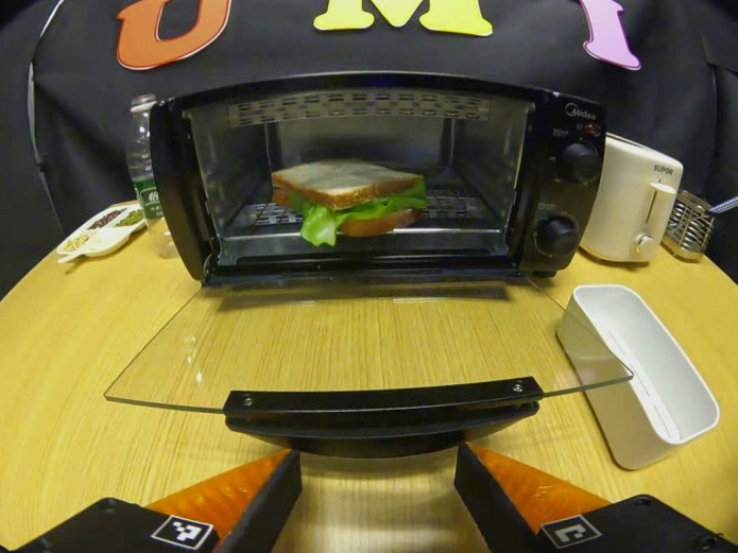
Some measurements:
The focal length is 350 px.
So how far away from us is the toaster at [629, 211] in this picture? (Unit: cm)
28.0 cm
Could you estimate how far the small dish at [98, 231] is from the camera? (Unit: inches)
16.2 in
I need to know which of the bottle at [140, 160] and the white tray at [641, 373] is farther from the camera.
the bottle
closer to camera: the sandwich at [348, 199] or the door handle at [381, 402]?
the door handle
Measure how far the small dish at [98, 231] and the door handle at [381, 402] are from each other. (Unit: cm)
54.8 cm
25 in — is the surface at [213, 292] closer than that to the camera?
yes
